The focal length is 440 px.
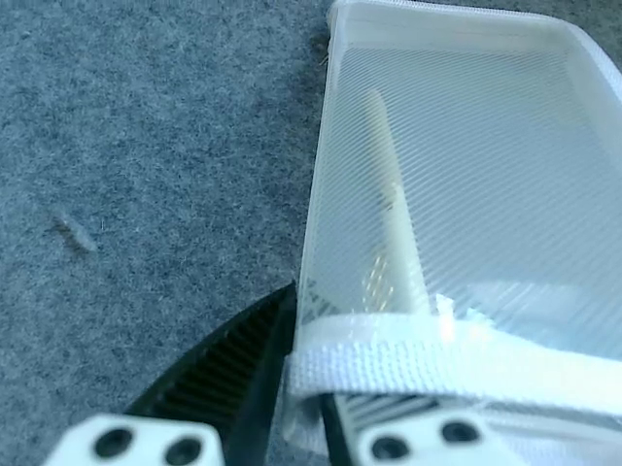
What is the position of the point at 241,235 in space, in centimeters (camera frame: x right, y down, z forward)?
(-3.5, 0.2, 21.8)

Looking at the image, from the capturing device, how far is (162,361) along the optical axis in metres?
0.202

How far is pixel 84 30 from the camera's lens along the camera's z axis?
0.245 metres

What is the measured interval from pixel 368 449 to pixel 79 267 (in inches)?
7.34

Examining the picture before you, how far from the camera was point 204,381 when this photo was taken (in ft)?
0.308

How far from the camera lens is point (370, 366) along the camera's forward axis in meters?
0.095

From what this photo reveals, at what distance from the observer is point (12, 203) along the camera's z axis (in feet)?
0.719

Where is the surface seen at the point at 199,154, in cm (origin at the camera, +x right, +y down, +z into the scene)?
(-5.8, -4.0, 22.8)

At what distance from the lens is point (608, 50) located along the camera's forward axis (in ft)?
0.805

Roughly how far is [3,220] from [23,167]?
0.095 feet

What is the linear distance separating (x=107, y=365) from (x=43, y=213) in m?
0.083

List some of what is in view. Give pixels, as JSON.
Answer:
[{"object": "cream pen", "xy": [394, 215]}]

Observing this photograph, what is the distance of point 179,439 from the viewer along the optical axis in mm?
73

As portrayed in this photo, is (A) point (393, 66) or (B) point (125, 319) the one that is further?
(A) point (393, 66)

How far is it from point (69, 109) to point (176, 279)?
11.0 centimetres

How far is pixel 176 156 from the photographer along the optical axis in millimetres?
228

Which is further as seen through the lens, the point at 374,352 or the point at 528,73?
the point at 528,73
